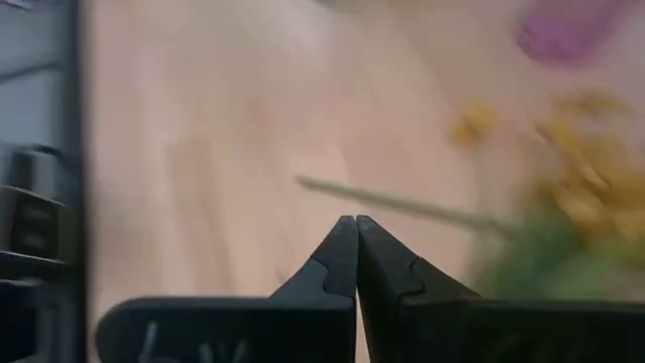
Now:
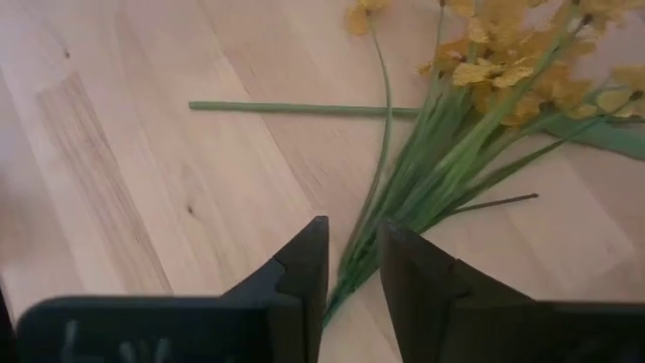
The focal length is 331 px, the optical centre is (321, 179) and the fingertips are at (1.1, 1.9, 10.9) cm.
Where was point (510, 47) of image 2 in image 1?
[609, 181]
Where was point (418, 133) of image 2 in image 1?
[512, 248]
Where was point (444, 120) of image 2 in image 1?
[544, 240]
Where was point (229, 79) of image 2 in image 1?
[335, 163]
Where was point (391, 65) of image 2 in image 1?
[489, 178]
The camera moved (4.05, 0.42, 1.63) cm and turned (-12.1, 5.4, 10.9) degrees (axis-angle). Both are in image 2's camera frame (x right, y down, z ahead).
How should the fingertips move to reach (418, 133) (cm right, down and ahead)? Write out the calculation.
Match in image 1: (512, 248)
Lens distortion: small
Corrected for the turn = (512, 248) rotated by (12.1, -5.4, -10.9) degrees = (473, 144)
Shift in x = 473 - 418 = 55 px
Pixels from centre = 473 - 321 = 152 px
Depth = (focal length × move right - pixels from centre × move ahead) / shift = (331 × 4.05 - 152 × 1.63) / 55 = (1340.55 - 247.76) / 55 = 1092.79 / 55 = 19.9 cm
Right of the camera = (x - centre x) × depth / focal length = (418 - 321) × 19.9 / 331 = 5.8 cm
Down from the camera = (y - centre y) × depth / focal length = (133 - 179) × 19.9 / 331 = -2.8 cm
Offset = (right, down, depth) - fingertips = (5.8, -2.8, 19.9) - (1.1, 1.9, 10.9) = (4.7, -4.7, 9.0) cm
Between the fingers? no
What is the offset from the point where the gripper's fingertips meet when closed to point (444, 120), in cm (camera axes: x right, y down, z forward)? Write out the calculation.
Match in image 1: (544, 240)
Lens distortion: small
Corrected for the turn = (544, 240) rotated by (12.1, -5.4, -10.9) degrees = (501, 131)
Shift in x = 501 - 444 = 57 px
Pixels from centre = 501 - 321 = 180 px
Depth = (focal length × move right - pixels from centre × move ahead) / shift = (331 × 4.05 - 180 × 1.63) / 57 = (1340.55 - 293.4) / 57 = 1047.15 / 57 = 18.4 cm
Right of the camera = (x - centre x) × depth / focal length = (444 - 321) × 18.4 / 331 = 6.8 cm
Down from the camera = (y - centre y) × depth / focal length = (120 - 179) × 18.4 / 331 = -3.3 cm
Offset = (right, down, depth) - fingertips = (6.8, -3.3, 18.4) - (1.1, 1.9, 10.9) = (5.7, -5.2, 7.5) cm
Between the fingers? no
